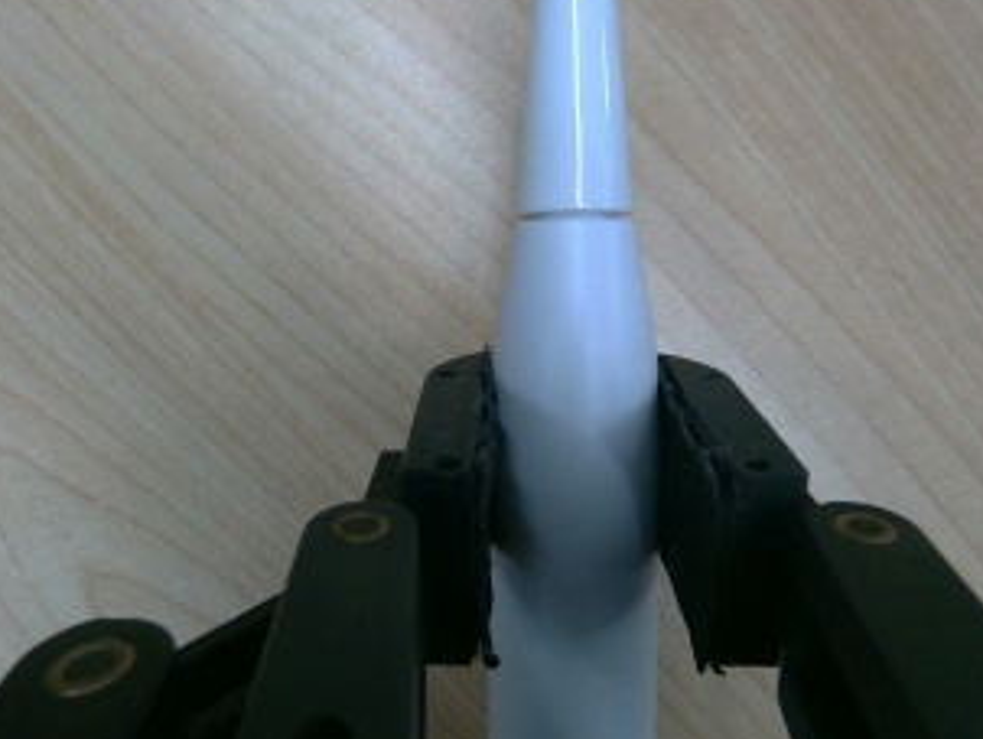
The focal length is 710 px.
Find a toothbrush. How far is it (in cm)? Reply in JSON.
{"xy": [574, 623], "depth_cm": 9.2}
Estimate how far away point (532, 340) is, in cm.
8.8
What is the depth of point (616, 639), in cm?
9.3
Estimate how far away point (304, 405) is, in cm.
11.9
